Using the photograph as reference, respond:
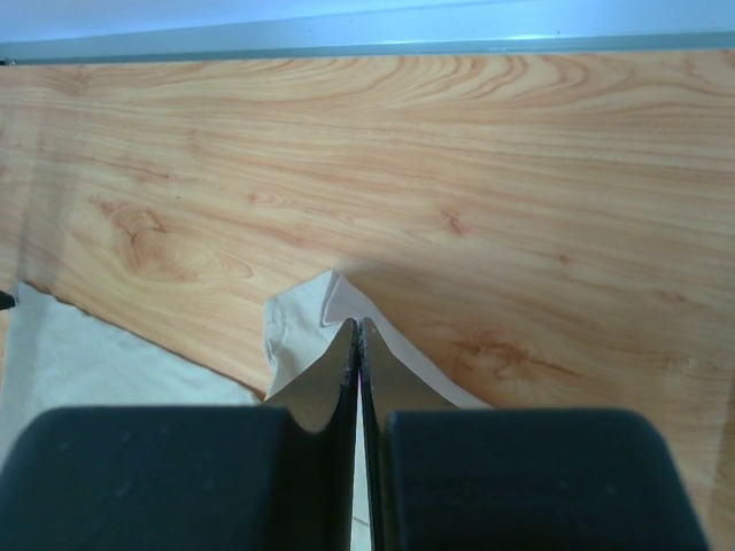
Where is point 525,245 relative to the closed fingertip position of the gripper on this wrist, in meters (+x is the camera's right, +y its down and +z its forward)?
(0.079, -0.034, 0.063)

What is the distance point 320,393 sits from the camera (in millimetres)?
88

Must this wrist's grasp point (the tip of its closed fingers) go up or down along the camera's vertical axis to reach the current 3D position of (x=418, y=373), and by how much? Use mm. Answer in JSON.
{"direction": "down", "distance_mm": 31}

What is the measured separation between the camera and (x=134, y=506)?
0.03 metres

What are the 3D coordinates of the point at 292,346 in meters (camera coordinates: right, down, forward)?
(-0.043, 0.045, 0.274)

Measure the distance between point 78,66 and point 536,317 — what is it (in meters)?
0.51

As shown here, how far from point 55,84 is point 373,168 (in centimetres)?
43.5

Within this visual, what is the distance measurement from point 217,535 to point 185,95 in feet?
1.29

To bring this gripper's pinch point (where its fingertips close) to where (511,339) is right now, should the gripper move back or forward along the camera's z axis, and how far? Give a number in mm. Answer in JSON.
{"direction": "forward", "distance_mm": 63}

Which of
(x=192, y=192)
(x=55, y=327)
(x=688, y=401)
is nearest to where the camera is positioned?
(x=688, y=401)

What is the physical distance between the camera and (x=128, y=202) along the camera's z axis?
15.46 inches

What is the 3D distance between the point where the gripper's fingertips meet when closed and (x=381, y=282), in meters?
0.10

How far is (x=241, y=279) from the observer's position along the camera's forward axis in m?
0.31

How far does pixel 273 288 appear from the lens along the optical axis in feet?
0.96

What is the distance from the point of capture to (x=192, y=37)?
1.266 feet

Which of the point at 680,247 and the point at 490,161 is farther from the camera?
the point at 490,161

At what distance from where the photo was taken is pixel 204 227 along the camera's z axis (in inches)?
13.19

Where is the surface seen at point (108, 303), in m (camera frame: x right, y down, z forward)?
(-0.229, 0.027, 0.397)

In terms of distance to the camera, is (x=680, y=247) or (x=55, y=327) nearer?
(x=680, y=247)

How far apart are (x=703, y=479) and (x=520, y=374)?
0.250ft

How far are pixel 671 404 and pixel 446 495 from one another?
192 mm

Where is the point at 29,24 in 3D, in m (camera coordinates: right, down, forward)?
(-0.383, -0.286, 0.506)

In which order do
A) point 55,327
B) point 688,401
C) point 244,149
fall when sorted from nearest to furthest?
1. point 688,401
2. point 244,149
3. point 55,327

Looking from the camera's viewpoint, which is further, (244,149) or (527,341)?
(244,149)

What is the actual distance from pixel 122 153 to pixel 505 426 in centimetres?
45.2

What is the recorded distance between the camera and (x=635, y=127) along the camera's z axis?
0.19 meters

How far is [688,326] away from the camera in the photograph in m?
0.18
